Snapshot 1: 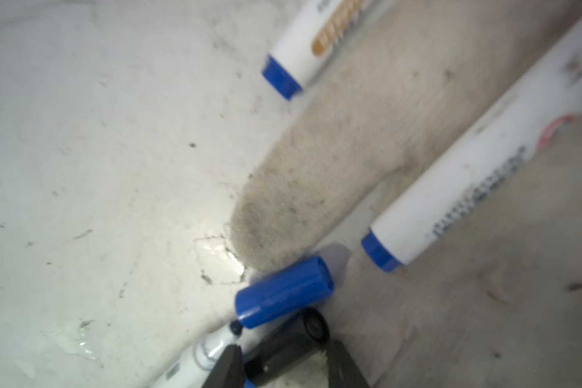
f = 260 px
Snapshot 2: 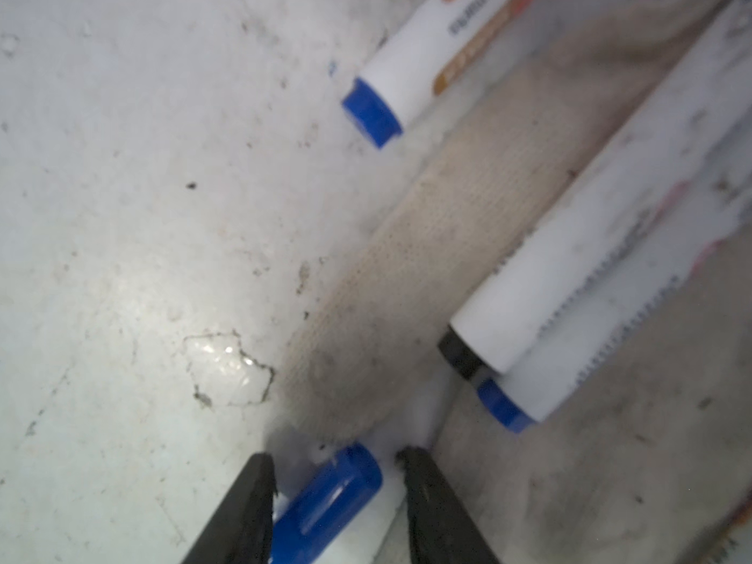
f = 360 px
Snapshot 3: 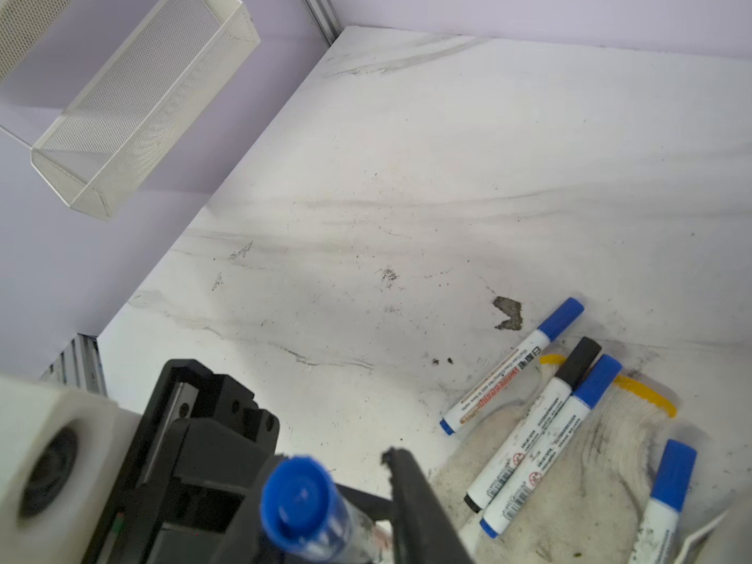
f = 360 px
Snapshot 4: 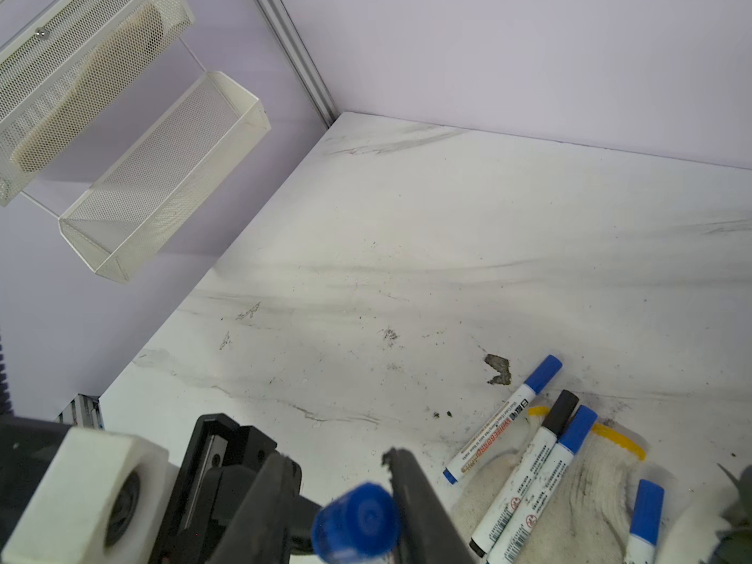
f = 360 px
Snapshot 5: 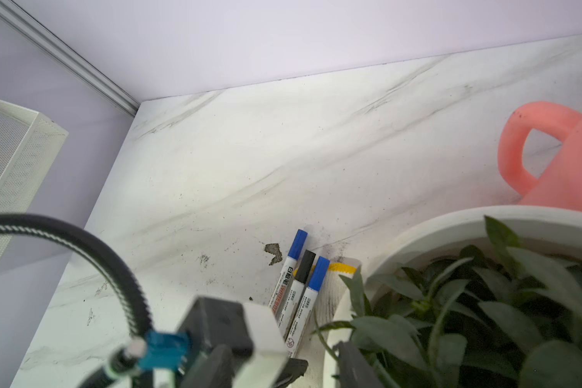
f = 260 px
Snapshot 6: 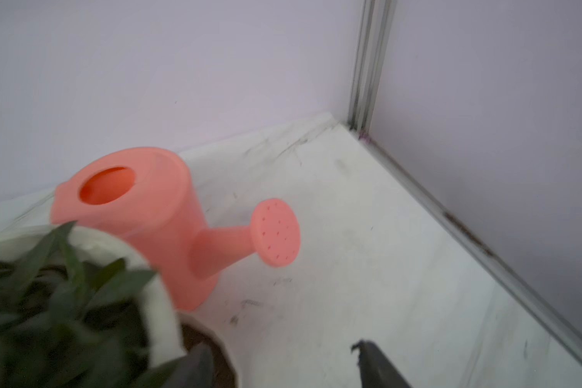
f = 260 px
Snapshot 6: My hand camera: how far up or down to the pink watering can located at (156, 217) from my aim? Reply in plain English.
Measured in the wrist cam image, the pink watering can located at (156, 217)'s vertical distance from the end effector's aim line is 0.6 centimetres up.
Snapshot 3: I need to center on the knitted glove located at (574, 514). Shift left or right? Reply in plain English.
Relative to the gripper, the knitted glove located at (574, 514) is on the right.
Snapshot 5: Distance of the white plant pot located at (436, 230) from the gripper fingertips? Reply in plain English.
The distance from the fingertips to the white plant pot located at (436, 230) is 9.8 centimetres.
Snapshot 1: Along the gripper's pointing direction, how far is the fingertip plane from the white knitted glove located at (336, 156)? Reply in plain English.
The forward offset of the white knitted glove located at (336, 156) from the gripper's fingertips along the gripper's pointing direction is 1.5 centimetres.
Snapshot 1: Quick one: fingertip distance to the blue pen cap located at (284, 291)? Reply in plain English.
The Euclidean distance from the gripper fingertips to the blue pen cap located at (284, 291) is 2.5 centimetres.
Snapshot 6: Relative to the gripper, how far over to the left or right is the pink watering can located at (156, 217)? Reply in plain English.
Seen from the wrist camera, the pink watering can located at (156, 217) is offset from the fingertips by 8.1 centimetres to the left.
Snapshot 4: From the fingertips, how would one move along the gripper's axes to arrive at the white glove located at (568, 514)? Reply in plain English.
Relative to the jaws and in their own frame, the white glove located at (568, 514) is 17.2 centimetres to the right, 18.4 centimetres down and 9.5 centimetres forward.
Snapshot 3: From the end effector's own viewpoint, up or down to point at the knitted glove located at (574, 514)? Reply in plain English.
To point straight at the knitted glove located at (574, 514), the robot's hand shifts in its camera picture down.
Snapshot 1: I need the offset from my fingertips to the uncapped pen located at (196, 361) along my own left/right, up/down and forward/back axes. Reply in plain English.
To bring the fingertips to the uncapped pen located at (196, 361), the gripper must move 3.2 centimetres to the left, 0.9 centimetres down and 0.5 centimetres forward.
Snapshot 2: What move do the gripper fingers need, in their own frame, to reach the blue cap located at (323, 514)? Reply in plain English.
To land the fingertips on the blue cap located at (323, 514), translate the gripper 0.2 centimetres to the left, 0.4 centimetres down and 0.8 centimetres back.
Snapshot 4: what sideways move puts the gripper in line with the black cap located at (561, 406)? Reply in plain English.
To line the gripper up with the black cap located at (561, 406), it needs to move 18.4 centimetres to the right.
